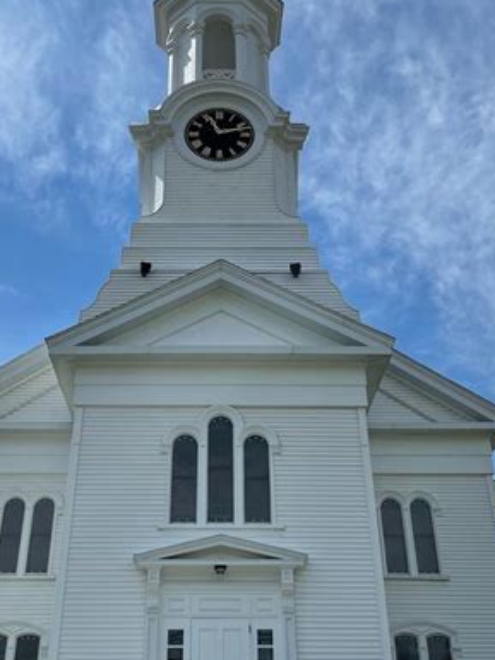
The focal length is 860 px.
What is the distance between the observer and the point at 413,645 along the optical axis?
1895cm

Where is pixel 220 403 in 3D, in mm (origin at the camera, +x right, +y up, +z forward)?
(-579, -1542, 18134)

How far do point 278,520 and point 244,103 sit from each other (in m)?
12.5

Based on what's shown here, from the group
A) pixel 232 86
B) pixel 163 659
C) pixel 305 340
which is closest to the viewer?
pixel 163 659

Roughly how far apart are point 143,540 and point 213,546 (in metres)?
1.44

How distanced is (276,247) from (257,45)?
25.8ft

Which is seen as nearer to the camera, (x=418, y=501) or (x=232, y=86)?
(x=418, y=501)

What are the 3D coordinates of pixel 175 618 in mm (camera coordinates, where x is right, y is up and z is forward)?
(-1337, -5320, 16132)

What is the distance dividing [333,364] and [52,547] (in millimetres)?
7406

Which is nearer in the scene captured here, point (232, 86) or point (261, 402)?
point (261, 402)

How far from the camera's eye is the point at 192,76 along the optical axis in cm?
2513

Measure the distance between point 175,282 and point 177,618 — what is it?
7057mm

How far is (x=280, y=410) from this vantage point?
18170mm

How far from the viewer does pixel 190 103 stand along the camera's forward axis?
24.1 m

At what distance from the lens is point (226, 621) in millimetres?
16133

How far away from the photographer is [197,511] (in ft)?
56.1

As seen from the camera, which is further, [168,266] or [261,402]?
[168,266]

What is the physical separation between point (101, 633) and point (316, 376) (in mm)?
6679

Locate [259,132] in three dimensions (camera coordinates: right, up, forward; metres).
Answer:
(0.34, 5.60, 24.12)

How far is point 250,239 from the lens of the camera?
2245 cm

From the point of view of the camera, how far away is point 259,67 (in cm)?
2614

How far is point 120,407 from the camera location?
1807cm

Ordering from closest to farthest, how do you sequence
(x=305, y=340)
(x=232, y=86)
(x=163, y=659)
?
(x=163, y=659) < (x=305, y=340) < (x=232, y=86)
